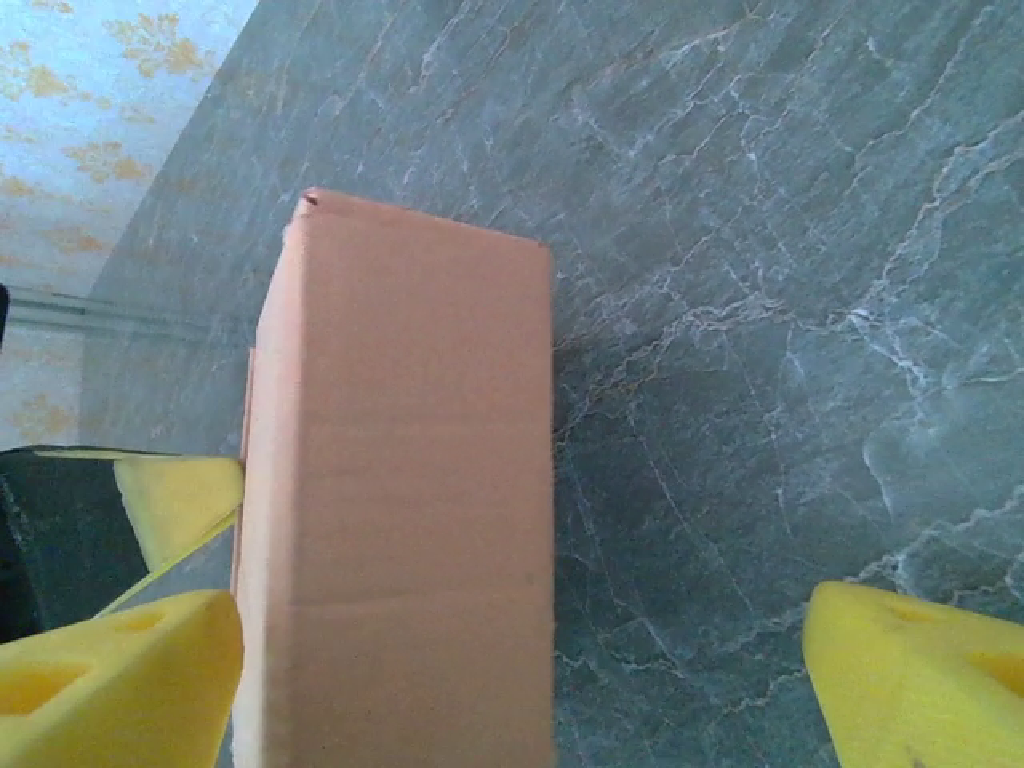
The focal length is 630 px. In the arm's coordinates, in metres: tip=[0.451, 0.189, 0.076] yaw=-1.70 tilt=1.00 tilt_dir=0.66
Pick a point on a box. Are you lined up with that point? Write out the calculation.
Box: pixel (396, 551)
Spot straight below the gripper: (520, 614)
Error right in the picture ≈ -0.002 m
Error up in the picture ≈ 0.010 m
Picture right, in the arm's axes = (cos(yaw), sin(yaw)) = (cos(-1.70), sin(-1.70)) = (-0.129, -0.992)
Picture up, in the arm's axes = (-sin(yaw), cos(yaw)) = (0.992, -0.129)
Move = error right × picture right + error up × picture up = -0.002 × (-0.129, -0.992) + 0.010 × (0.992, -0.129) = (0.010, 0.001) m
Goal = tip + move = (0.451, 0.189) + (0.010, 0.001) = (0.461, 0.190) m
Length of the move = √(0.010² + 0.001²) = 0.010 m
Lined up (within 0.02 m)? 0.010 < 0.02, so yes
